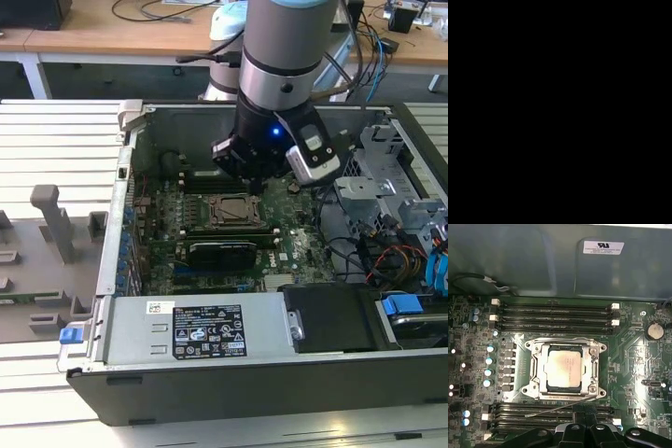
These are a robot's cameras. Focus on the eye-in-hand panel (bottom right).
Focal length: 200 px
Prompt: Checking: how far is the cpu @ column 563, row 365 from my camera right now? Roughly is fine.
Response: It's about 10in away.

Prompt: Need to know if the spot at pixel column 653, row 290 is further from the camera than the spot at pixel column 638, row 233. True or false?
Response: true

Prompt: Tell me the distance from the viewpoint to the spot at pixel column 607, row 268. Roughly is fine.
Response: The camera is 7in from the spot at pixel column 607, row 268.

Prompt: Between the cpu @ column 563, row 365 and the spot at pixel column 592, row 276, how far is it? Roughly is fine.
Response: 4in or so.

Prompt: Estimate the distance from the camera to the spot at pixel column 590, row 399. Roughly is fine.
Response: Roughly 10in from the viewpoint.

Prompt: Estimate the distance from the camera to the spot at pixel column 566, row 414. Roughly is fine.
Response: I'd estimate 10in.

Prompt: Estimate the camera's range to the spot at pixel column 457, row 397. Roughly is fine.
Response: About 10in from the camera.

